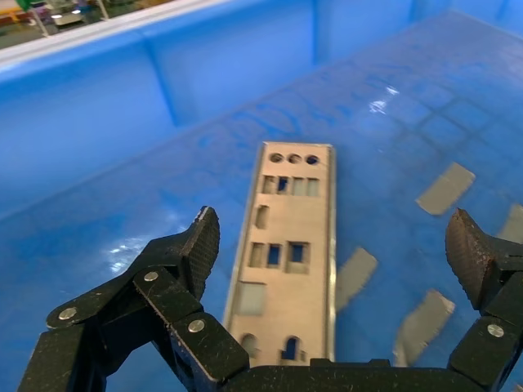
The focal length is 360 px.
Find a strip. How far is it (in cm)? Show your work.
Pixel: (448, 188)
Opposite edges: (436, 179), (457, 199)
Size in pixels = sqrt((457 - 436)^2 + (199 - 179)^2) = 29 px
Physical size: about 1.7 cm
Distance = focal length * physical size / size in pixels = 360 * 1.7 / 29 = 21.1 cm
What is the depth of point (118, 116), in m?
0.235
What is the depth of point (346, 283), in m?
0.180
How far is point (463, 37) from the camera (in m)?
0.326
